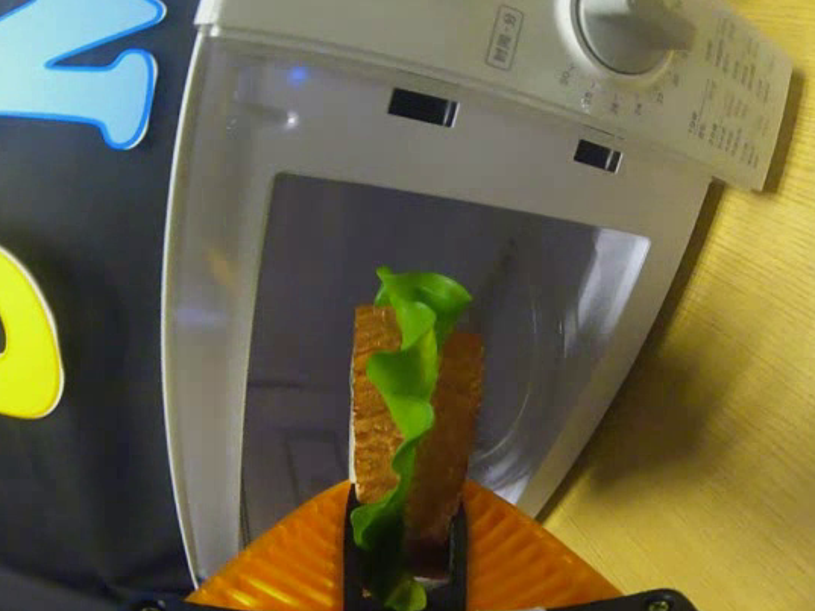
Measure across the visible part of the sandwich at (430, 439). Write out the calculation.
Actual size ~ 3.2 cm
Edge pixels: (351, 438), (474, 441)
Apparent size = sqrt((474 - 351)**2 + (441 - 438)**2) = 123 px
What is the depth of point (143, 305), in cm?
51.5
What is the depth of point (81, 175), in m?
0.432
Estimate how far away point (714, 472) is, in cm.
20.3
